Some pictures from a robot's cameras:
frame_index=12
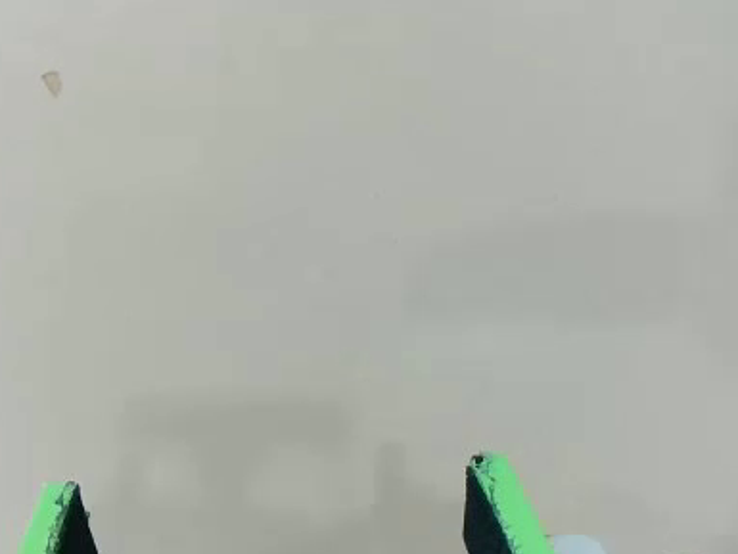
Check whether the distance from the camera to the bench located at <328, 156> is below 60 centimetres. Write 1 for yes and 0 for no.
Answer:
1
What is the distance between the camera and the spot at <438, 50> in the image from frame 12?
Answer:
26.5 centimetres
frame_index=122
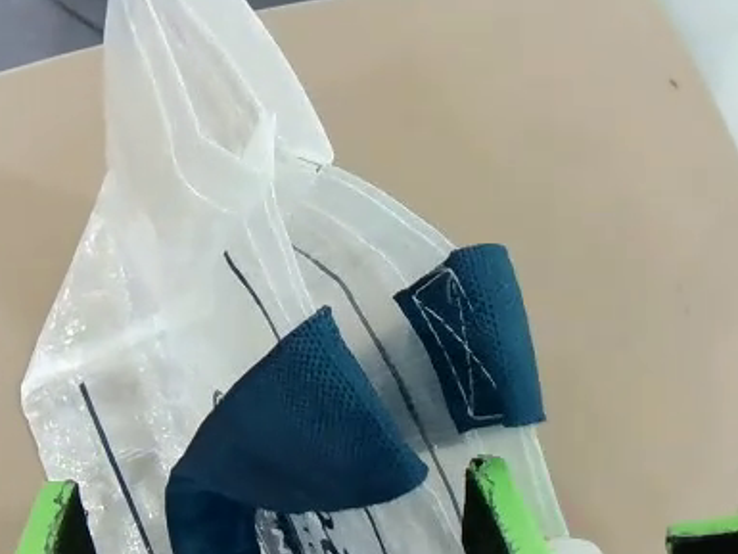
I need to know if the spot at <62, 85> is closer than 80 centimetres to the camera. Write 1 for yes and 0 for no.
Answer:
1
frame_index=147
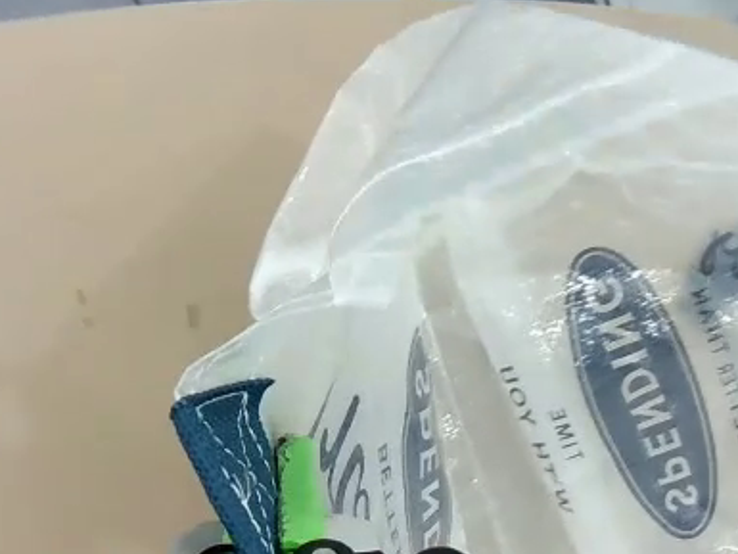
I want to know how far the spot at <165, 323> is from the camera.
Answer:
34.5 centimetres
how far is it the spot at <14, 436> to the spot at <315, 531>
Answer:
25.4 centimetres
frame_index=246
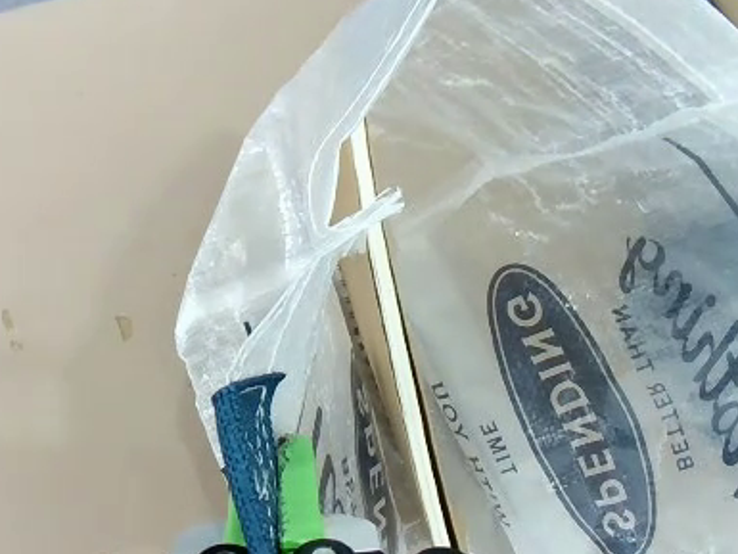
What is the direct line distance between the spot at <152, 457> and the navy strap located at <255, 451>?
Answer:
22.4 centimetres
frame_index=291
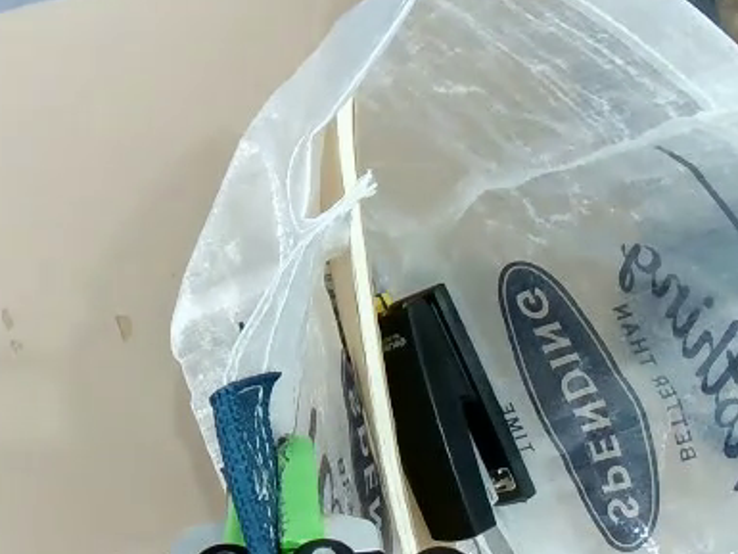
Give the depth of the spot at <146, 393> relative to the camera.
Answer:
32.3 centimetres
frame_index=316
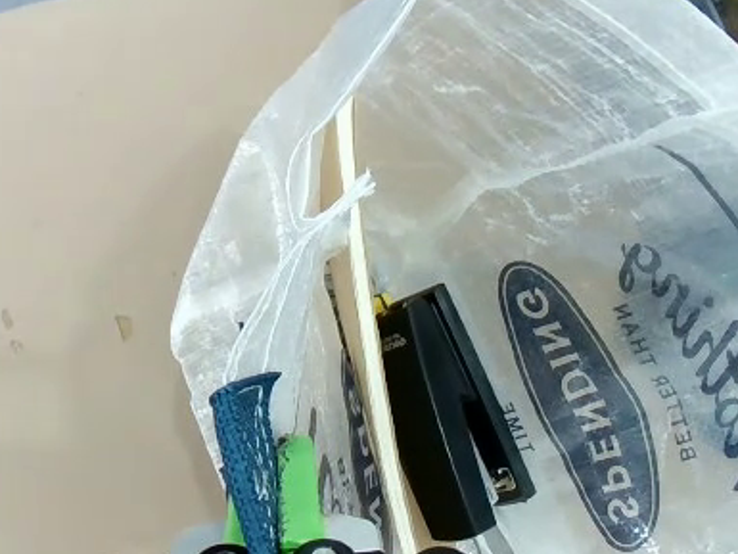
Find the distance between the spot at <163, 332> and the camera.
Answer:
33.2 centimetres
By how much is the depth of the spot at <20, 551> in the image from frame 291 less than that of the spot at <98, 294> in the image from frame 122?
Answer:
4.9 centimetres
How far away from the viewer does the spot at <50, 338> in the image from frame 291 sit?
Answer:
31.4 centimetres
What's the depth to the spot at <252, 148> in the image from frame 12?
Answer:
26.0 centimetres
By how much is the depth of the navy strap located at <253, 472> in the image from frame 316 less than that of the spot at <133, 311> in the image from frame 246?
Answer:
21.3 centimetres
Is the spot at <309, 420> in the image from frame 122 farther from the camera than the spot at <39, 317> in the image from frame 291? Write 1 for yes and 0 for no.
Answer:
0
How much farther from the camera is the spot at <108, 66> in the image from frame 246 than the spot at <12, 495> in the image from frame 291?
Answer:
5.7 centimetres
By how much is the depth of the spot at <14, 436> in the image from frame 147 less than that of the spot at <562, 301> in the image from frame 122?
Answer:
18.3 centimetres
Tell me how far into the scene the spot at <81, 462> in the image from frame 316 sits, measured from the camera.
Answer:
30.6 centimetres
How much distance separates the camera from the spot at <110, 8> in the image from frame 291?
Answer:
35.4 centimetres
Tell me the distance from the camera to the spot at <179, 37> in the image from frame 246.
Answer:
36.4 centimetres
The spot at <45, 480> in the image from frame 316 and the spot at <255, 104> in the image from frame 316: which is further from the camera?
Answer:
the spot at <255, 104> in the image from frame 316
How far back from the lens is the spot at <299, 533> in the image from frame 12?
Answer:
23.6 centimetres
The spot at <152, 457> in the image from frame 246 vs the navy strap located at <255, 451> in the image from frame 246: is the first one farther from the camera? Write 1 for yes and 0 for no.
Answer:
1
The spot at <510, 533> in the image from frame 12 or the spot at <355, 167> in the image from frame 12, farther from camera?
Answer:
the spot at <355, 167> in the image from frame 12
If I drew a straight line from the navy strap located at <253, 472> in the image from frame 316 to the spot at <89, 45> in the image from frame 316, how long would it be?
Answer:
31.3 centimetres
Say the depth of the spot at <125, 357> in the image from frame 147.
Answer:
33.4 centimetres
